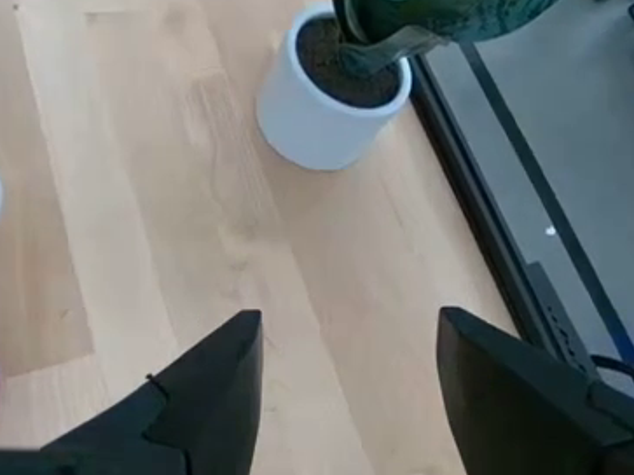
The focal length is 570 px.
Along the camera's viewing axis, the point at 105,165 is 36.5 cm out.
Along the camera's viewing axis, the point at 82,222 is 34.4 cm out.
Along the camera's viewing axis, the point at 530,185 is 180.4 cm out.
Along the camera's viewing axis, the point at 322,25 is 39.2 cm out.
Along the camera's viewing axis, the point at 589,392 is 7.2 cm out.
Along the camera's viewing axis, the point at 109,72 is 39.5 cm out.
